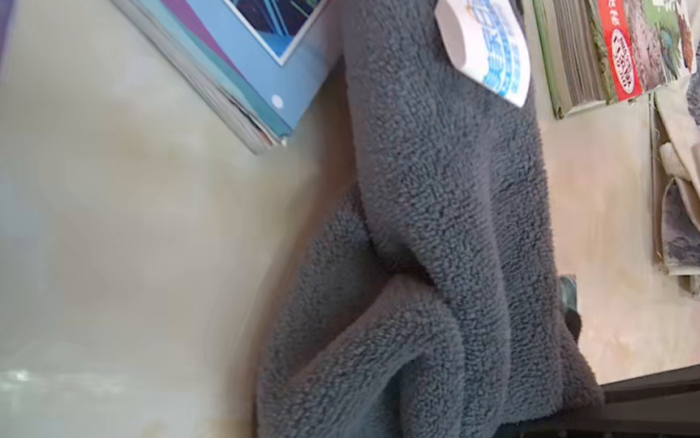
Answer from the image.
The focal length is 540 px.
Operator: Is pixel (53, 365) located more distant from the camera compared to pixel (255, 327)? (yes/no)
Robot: no
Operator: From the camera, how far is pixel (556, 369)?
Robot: 15.0 centimetres
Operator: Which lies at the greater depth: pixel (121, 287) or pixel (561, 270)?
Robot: pixel (561, 270)
